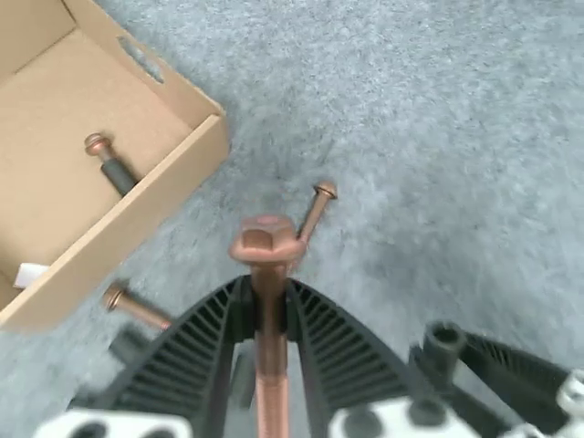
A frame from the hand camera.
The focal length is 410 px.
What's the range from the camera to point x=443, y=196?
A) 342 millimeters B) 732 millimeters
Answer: A
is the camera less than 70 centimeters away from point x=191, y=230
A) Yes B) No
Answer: A
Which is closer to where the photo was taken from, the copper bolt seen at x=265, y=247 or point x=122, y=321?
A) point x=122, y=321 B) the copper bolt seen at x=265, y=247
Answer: B
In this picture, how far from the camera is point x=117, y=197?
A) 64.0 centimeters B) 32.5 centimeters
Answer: B
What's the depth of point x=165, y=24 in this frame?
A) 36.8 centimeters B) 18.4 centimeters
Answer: A
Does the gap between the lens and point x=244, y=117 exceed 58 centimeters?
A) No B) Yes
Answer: A
